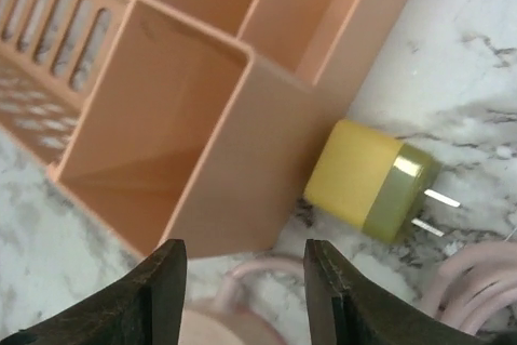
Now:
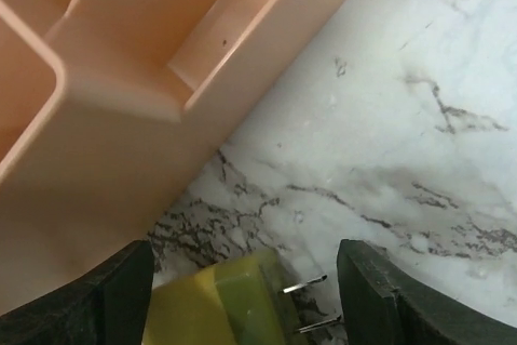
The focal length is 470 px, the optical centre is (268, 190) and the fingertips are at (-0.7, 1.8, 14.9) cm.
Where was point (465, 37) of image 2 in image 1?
out of view
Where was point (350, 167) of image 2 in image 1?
[435, 112]
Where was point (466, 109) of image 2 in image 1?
[514, 47]
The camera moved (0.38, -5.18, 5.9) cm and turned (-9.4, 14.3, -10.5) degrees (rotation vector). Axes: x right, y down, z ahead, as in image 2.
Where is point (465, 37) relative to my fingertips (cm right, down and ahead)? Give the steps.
In image 1: out of view, so can't triangulate
Depth ≈ 14.3 cm
Right of the camera = (x - centre x) * depth / focal length = (465 - 268) * 14.3 / 470 = 6.0 cm
Down from the camera = (y - centre y) * depth / focal length = (37 - 190) * 14.3 / 470 = -4.7 cm
Offset = (right, down, depth) - fingertips = (6.0, -4.7, 14.3) - (-0.7, 1.8, 14.9) = (6.7, -6.5, -0.6) cm
Between the fingers? no
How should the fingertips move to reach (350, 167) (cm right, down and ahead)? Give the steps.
In image 1: (435, 112)
Lens distortion: small
With the camera's turn undone = (435, 112) rotated by (9.4, -14.3, 10.5) degrees = (333, 58)
Shift in y = 58 - 167 = -109 px
Pixels from centre = 58 - 190 = -132 px
Depth = (focal length * move down - pixels from centre * move ahead) / shift = (470 * (-5.18) - (-132) * 5.9) / (-109) = (-2434.6 - (-778.8)) / (-109) = -1655.8 / (-109) = 15.2 cm
Right of the camera = (x - centre x) * depth / focal length = (350 - 268) * 15.2 / 470 = 2.7 cm
Down from the camera = (y - centre y) * depth / focal length = (167 - 190) * 15.2 / 470 = -0.7 cm
Offset = (right, down, depth) - fingertips = (2.7, -0.7, 15.2) - (-0.7, 1.8, 14.9) = (3.4, -2.5, 0.3) cm
Between the fingers? no
